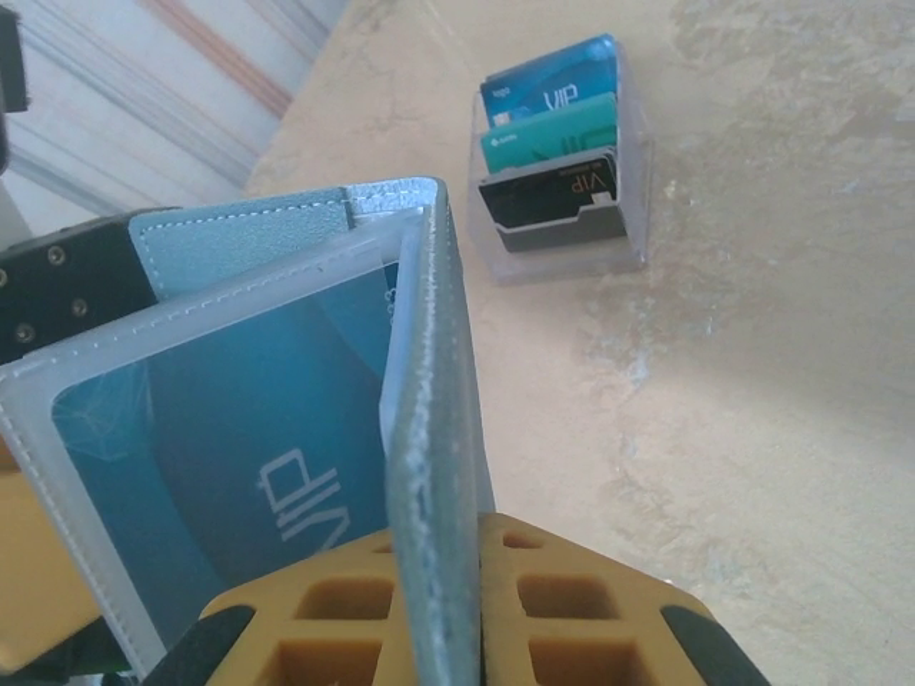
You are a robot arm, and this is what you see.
If the wallet were pushed to the right in the image, would it end up nearer the photo's centre? Answer: Yes.
If the credit card at <564, 77> were picked up and set down right beside the wallet, would it have moved mostly away from the camera or toward the camera? Answer: Toward the camera.
If the column index for the credit card at <564, 77> were accidentally copied from the wallet, would it be too small or too large, with columns numbered left to right? Answer: Too small.
Suppose a person claims the credit card at <564, 77> is closer to the lens than the wallet. Is that person right or wrong? Answer: Wrong.
